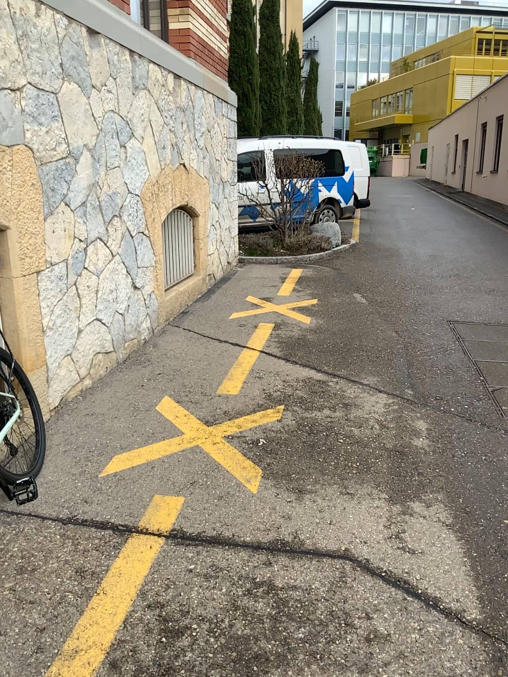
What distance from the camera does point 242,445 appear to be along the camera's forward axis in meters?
3.16

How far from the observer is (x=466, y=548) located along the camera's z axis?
7.69ft

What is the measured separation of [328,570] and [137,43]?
13.3 feet

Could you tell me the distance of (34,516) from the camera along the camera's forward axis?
2534 mm

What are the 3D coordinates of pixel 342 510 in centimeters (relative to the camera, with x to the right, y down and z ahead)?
(40, 77, 259)

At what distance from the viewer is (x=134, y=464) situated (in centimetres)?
293

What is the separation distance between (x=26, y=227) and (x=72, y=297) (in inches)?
24.9

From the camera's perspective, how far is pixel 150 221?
4.87m

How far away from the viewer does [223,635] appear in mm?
1918

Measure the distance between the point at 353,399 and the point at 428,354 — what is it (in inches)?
47.4

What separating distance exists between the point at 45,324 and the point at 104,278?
2.64 feet

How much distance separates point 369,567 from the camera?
7.34 feet

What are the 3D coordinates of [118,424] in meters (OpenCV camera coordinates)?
(-0.80, 0.50, 3.39)

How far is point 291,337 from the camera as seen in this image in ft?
16.3

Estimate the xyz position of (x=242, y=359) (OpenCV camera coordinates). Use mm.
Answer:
(-89, 162, 4447)

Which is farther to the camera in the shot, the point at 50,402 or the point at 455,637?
the point at 50,402

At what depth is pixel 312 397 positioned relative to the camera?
150 inches

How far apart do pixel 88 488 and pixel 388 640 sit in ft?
4.94

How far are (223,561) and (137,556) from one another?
1.13 ft

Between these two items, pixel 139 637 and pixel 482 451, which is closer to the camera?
pixel 139 637

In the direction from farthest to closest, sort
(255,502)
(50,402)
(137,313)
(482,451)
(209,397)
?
(137,313), (209,397), (50,402), (482,451), (255,502)

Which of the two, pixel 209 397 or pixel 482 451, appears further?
pixel 209 397

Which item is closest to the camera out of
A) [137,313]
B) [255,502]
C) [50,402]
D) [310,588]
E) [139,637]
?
[139,637]
